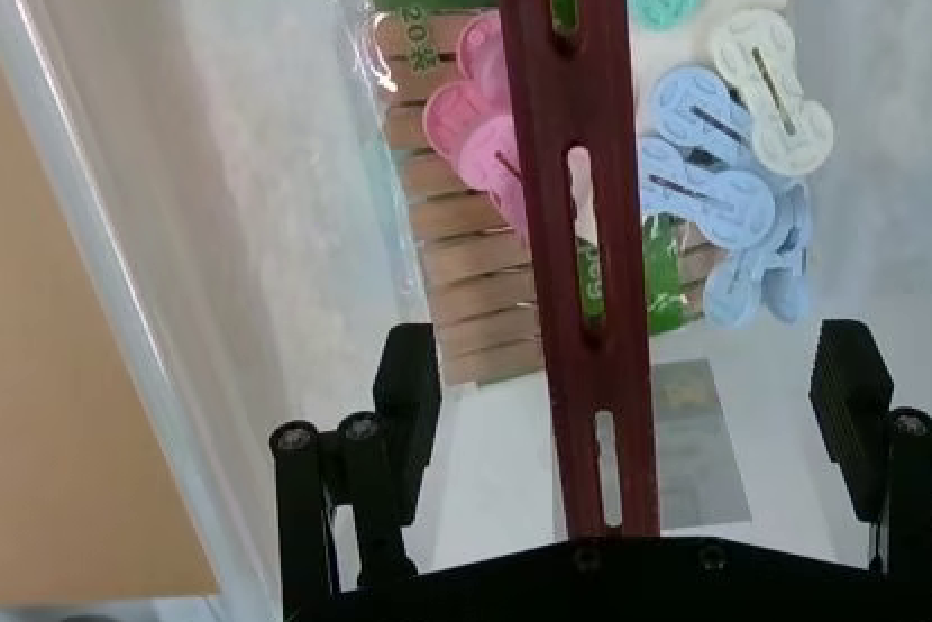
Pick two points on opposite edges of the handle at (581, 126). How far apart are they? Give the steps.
True size ≈ 1.8 cm
Endpoints: (518, 131), (634, 122)
Size in the image = sqrt((634 - 518)^2 + (131 - 122)^2) = 116 px
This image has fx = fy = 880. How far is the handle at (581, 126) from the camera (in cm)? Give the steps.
Depth = focal length * true size / size in the image = 880 * 1.8 / 116 = 13.7 cm
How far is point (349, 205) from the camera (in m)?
0.320
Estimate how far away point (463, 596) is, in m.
0.117
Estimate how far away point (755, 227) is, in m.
0.276
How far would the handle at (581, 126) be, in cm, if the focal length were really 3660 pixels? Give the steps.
Depth = focal length * true size / size in the image = 3660 * 1.8 / 116 = 56.8 cm
